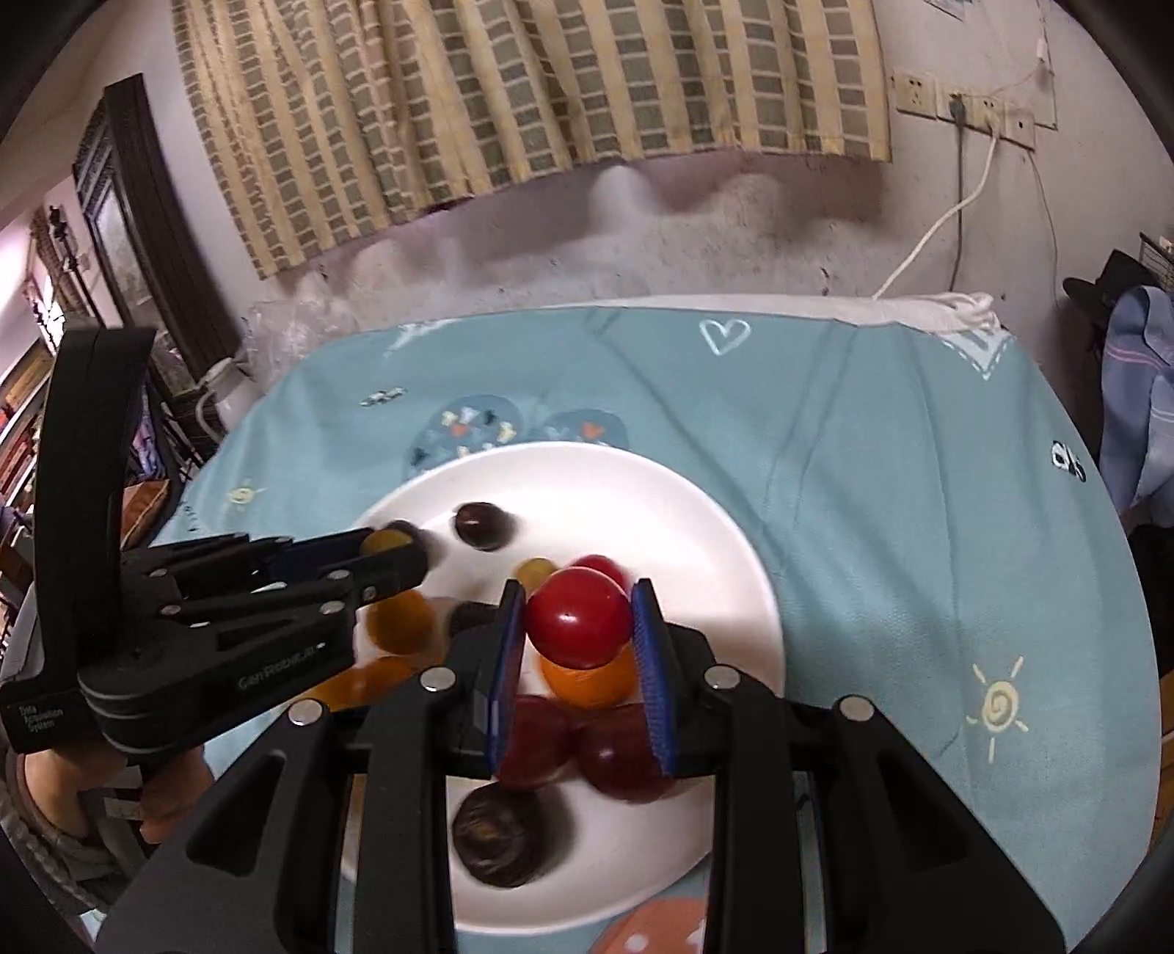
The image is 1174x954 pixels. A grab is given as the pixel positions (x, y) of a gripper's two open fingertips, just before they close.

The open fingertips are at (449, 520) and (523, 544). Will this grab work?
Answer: Yes

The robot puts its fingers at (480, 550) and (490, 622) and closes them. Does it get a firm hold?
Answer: No

